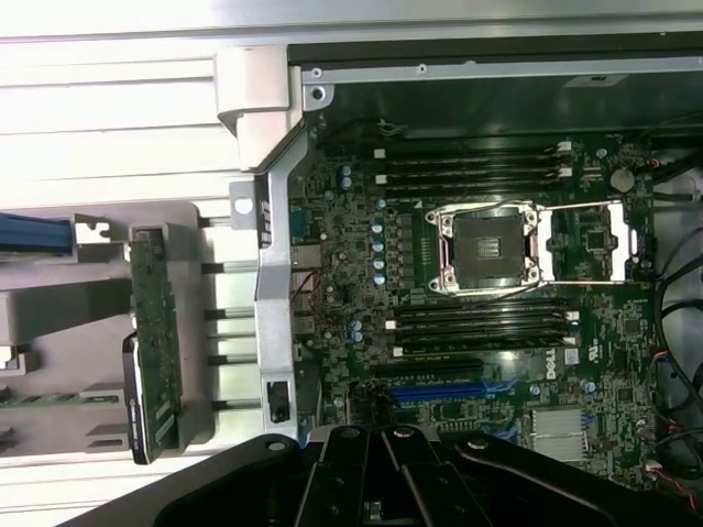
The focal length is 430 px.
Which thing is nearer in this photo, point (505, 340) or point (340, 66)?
point (340, 66)

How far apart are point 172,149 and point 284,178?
197 millimetres

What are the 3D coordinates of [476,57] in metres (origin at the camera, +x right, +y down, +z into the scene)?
(0.059, -0.098, 0.206)

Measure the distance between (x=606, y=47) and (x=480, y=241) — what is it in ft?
0.56

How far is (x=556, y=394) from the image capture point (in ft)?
1.19

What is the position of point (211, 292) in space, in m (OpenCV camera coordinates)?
(-0.120, 0.025, 0.372)

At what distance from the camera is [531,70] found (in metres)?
0.21

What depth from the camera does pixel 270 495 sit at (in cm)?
9.5

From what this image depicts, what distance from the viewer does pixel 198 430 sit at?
14.14 inches

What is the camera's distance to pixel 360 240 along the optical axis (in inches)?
13.93

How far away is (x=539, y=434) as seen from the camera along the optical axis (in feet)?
1.18

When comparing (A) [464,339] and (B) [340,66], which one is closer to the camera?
(B) [340,66]

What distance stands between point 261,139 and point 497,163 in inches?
8.67

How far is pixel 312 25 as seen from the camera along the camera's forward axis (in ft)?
1.20

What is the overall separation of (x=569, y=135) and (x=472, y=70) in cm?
19.4

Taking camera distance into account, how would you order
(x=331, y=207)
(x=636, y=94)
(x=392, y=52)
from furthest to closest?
(x=331, y=207) → (x=636, y=94) → (x=392, y=52)

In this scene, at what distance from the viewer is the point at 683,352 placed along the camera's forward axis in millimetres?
377

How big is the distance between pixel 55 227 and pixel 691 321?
1.714 feet

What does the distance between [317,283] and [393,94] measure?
164 millimetres

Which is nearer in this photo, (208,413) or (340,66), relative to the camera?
(340,66)

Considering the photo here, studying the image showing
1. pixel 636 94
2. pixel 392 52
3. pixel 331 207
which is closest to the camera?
pixel 392 52

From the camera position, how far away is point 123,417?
0.36 metres

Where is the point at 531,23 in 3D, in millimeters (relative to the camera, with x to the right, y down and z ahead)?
(153, -204, 367)
